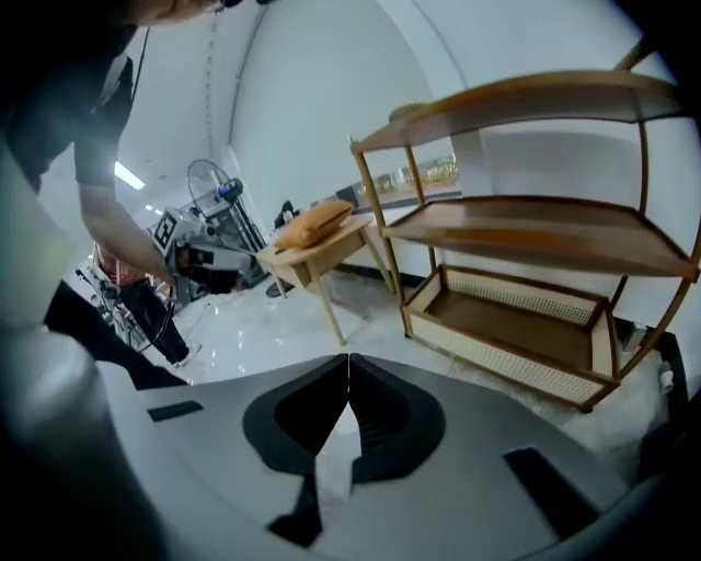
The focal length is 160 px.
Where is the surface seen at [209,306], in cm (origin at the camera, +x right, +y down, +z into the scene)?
(-200.7, 41.3, 190.6)

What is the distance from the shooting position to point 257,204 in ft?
8.899

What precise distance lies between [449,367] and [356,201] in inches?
47.15

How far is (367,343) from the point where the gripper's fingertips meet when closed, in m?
0.633

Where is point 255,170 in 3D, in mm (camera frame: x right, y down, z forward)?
(-1430, -1599, 2019)

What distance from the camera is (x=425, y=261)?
727mm

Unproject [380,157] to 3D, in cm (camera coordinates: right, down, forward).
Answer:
(16.0, -65.7, 78.3)

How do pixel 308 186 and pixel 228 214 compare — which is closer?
pixel 308 186

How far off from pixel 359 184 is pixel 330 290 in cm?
77.4

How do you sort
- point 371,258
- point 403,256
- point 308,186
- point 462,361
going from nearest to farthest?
point 462,361 < point 403,256 < point 371,258 < point 308,186

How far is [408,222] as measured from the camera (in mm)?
406

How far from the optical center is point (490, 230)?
8.64 inches

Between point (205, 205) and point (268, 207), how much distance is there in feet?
3.656

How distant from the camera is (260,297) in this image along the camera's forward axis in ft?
5.071

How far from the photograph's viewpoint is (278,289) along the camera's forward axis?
1479mm

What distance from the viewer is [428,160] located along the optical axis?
627mm

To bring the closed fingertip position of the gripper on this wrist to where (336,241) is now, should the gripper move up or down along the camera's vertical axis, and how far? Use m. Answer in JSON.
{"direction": "up", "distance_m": 0.170}

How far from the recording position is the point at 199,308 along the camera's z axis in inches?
75.95

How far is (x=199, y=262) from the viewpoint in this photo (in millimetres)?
193

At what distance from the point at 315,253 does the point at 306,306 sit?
70.4cm

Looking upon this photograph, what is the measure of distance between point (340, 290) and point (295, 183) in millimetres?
1231

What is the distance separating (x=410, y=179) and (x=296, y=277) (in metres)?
0.775

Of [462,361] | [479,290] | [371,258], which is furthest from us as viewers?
[371,258]

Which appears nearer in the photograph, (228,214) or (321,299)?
(321,299)

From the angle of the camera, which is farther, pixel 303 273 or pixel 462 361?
pixel 303 273

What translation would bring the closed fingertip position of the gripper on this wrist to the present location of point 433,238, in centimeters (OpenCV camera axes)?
(16.9, -13.0, 19.7)

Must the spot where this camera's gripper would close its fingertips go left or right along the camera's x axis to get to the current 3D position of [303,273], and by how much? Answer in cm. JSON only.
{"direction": "left", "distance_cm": 16.9}
